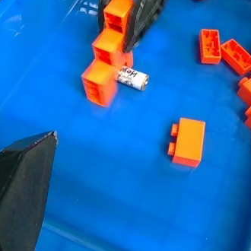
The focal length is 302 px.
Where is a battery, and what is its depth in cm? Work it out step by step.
Position in the image: (133, 77)
Opposite edges: (118, 72), (147, 84)
Apparent span = √((147 − 118)² + (84 − 72)²) = 31 px
Real span ≈ 2.4 cm
Depth = focal length × real span / apparent span = 302 × 2.4 / 31 = 23.4 cm
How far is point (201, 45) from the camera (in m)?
0.25
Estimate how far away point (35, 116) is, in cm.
22.7
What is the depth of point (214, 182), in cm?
21.0
